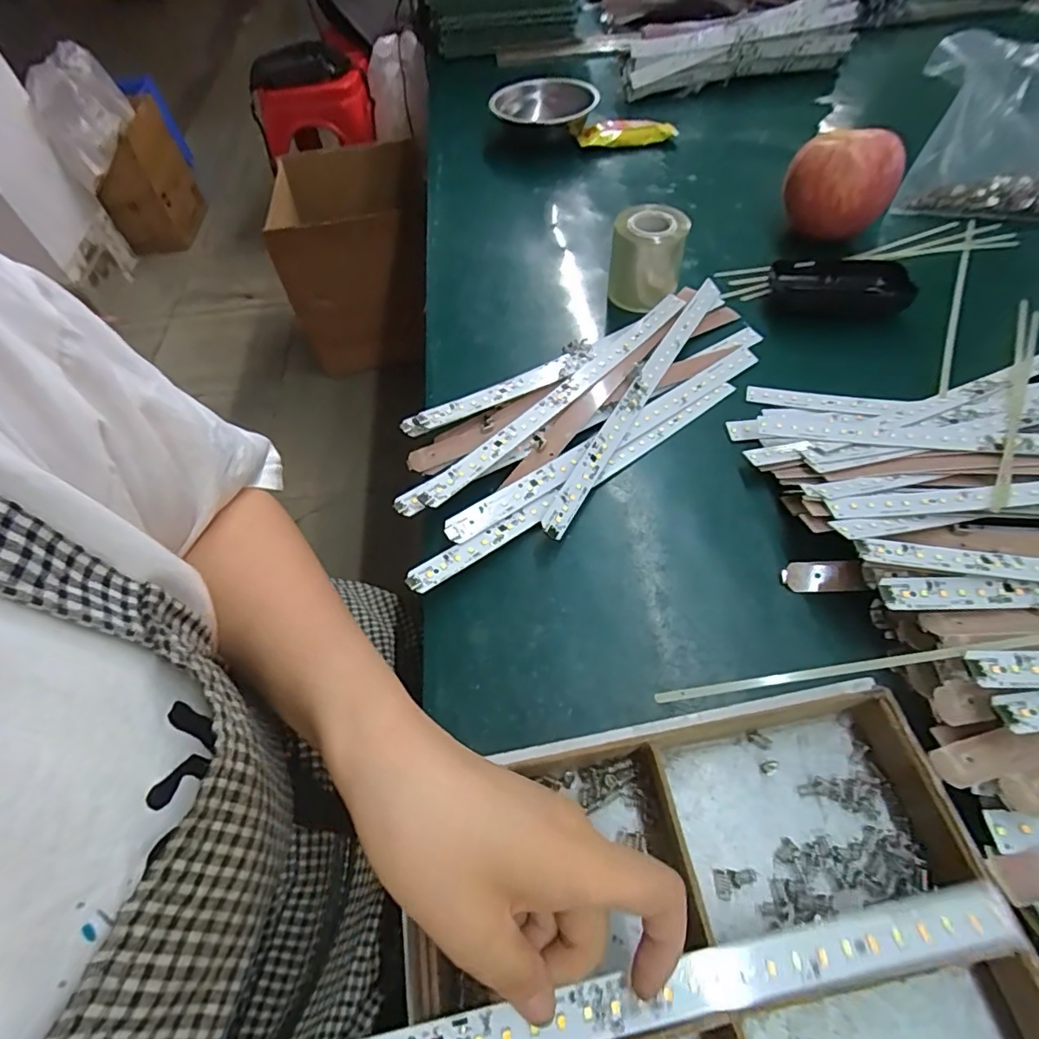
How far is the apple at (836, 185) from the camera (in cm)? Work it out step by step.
Opposite edges: (782, 185), (900, 185)
Real size ≈ 10.9 cm
Apparent size = 900 - 782 = 118 px
Focal length ≈ 540 px
Depth = focal length · real size / apparent size = 540 · 10.9 / 118 = 49.9 cm
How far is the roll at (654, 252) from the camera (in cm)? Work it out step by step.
Opposite edges: (643, 204), (643, 313)
Real size ≈ 9.3 cm
Apparent size = 313 - 204 = 109 px
Depth = focal length · real size / apparent size = 540 · 9.3 / 109 = 46.1 cm
